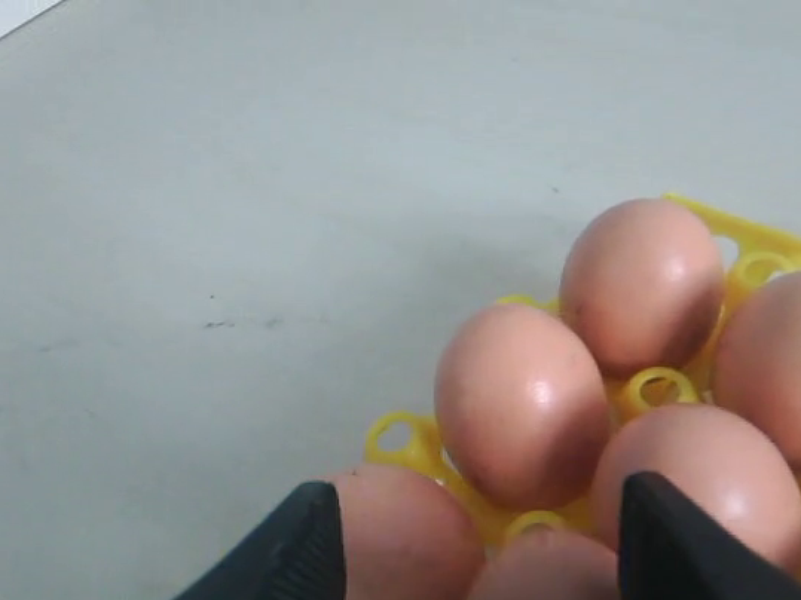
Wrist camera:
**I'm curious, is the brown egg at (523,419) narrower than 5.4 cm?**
yes

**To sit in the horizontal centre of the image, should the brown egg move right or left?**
left

